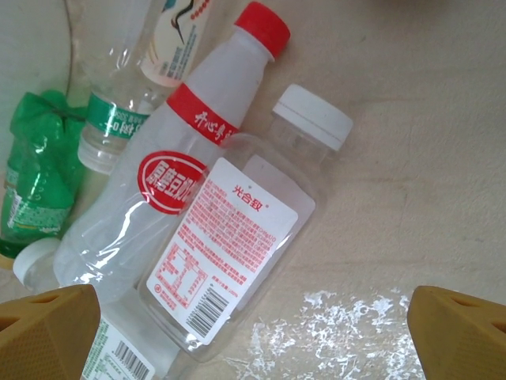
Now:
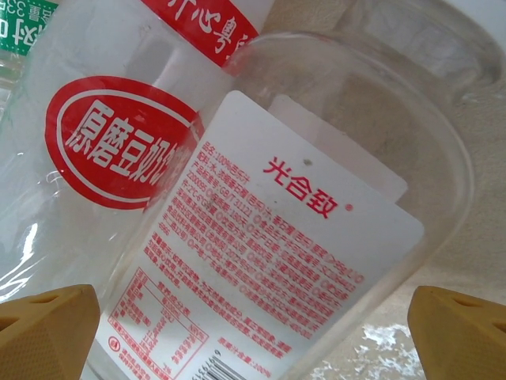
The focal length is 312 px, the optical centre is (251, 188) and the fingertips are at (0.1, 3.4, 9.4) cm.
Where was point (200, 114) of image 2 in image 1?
[207, 167]
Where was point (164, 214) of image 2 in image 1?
[188, 213]
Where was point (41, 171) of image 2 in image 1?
[132, 193]
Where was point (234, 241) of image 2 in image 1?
[220, 224]
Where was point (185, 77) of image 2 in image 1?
[201, 150]
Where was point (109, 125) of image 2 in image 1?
[166, 171]
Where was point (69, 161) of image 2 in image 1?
[146, 188]
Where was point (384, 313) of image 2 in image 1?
[314, 283]
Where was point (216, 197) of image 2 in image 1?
[212, 204]
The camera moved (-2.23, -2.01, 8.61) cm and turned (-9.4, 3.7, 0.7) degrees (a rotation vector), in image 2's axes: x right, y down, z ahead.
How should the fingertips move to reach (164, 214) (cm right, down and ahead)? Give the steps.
Same point in image 1: (188, 213)
Lens distortion: small
Without the rotation = (188, 213) rotated by (9.4, -3.7, -0.7) degrees = (167, 163)
Shift in y = 163 - 214 = -51 px
Pixels from centre = 163 - 188 = -25 px
Depth = (focal length * move down - pixels from centre * move ahead) / shift = (312 * (-2.01) - (-25) * 8.61) / (-51) = (-627.12 - (-215.25)) / (-51) = -411.87 / (-51) = 8.1 cm
Right of the camera = (x - centre x) * depth / focal length = (164 - 251) * 8.1 / 312 = -2.3 cm
Down from the camera = (y - centre y) * depth / focal length = (214 - 188) * 8.1 / 312 = 0.7 cm
From the fingertips = (right, down, depth) - fingertips = (-2.3, 0.7, 8.1) - (0.1, 3.4, 9.4) = (-2.4, -2.7, -1.3) cm
If I closed now, would that point be between the fingertips? no
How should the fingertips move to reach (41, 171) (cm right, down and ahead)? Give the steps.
Same point in image 1: (132, 193)
Lens distortion: small
Without the rotation = (132, 193) rotated by (9.4, -3.7, -0.7) degrees = (107, 143)
Shift in x = 107 - 41 = 66 px
Pixels from centre = 107 - 251 = -144 px
Depth = (focal length * move right - pixels from centre * move ahead) / shift = (312 * (-2.23) - (-144) * 8.61) / 66 = (-695.76 - (-1239.84)) / 66 = 544.08 / 66 = 8.2 cm
Right of the camera = (x - centre x) * depth / focal length = (41 - 251) * 8.2 / 312 = -5.5 cm
Down from the camera = (y - centre y) * depth / focal length = (171 - 188) * 8.2 / 312 = -0.4 cm
From the fingertips = (right, down, depth) - fingertips = (-5.5, -0.4, 8.2) - (0.1, 3.4, 9.4) = (-5.6, -3.8, -1.2) cm
If I closed now, would that point be between the fingertips? no
